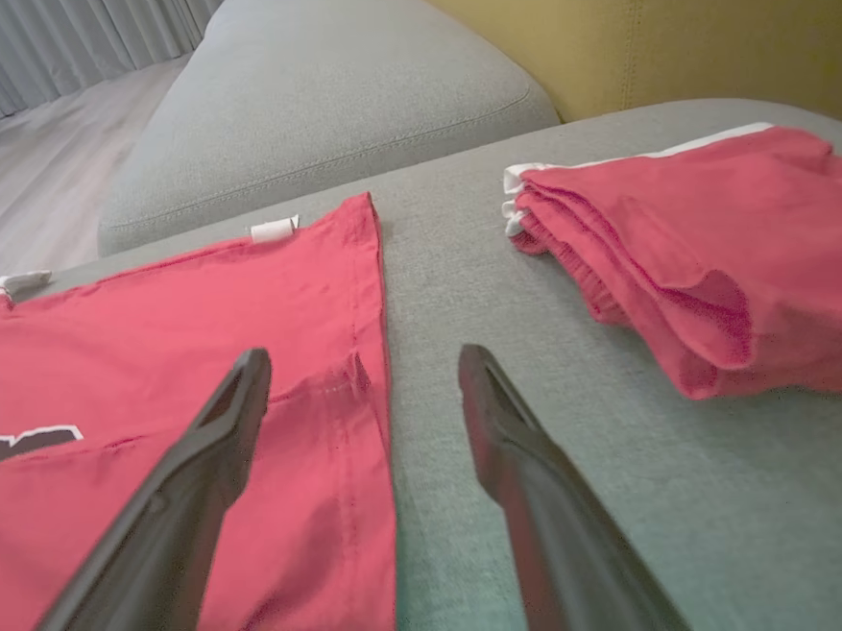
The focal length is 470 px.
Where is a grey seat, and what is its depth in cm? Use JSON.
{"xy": [337, 86], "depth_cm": 56.4}
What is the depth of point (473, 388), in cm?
9.5
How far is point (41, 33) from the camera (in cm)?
306.2
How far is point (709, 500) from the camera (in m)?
0.139
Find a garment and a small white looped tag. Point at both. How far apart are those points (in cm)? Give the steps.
Garment: pixel (751, 245), depth ≈ 14.7 cm
Small white looped tag: pixel (273, 230), depth ≈ 28.8 cm
Difference across the image ≈ 18.0 cm
Depth difference = 28.8 − 14.7 = 14.1 cm
Total distance = √(difference across the image² + depth difference²) = √(18.0² + 14.1²) = 22.9 cm
